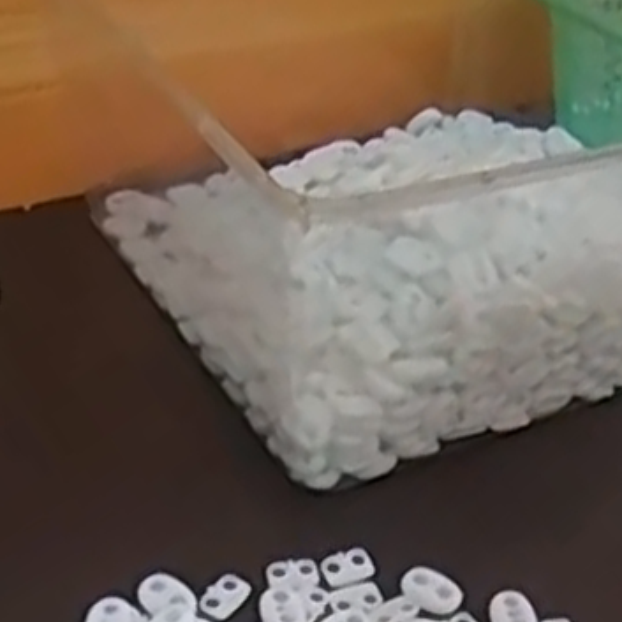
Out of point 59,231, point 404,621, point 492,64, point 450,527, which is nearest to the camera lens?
point 404,621

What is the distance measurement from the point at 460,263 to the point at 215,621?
169 millimetres

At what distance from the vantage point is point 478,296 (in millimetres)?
455

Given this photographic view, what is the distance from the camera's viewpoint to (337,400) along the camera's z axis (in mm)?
447

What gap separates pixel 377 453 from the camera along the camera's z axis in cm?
46.8

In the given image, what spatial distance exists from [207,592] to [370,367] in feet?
0.348

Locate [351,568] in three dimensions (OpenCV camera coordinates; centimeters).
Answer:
(1.5, 9.5, 42.8)

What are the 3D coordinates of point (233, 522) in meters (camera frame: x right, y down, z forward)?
(-0.029, 0.081, 0.446)

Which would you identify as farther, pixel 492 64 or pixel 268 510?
pixel 492 64

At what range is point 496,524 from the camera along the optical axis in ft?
1.488

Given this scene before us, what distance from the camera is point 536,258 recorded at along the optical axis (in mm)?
474

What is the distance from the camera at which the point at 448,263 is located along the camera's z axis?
0.471 m

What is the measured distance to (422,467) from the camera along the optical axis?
477 millimetres

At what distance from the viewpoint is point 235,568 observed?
0.428 m

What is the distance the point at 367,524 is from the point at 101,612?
105mm

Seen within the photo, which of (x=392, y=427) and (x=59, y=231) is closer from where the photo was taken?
(x=392, y=427)

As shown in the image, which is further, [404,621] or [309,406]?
[309,406]

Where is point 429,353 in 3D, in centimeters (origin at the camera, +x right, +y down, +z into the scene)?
(4.6, 1.7, 45.5)

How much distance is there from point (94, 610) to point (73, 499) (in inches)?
2.11

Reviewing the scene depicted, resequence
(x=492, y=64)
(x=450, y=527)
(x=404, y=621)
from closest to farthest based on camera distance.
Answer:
(x=404, y=621), (x=450, y=527), (x=492, y=64)

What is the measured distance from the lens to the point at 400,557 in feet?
1.420

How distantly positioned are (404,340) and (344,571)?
9.4 cm

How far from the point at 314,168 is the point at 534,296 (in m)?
0.234
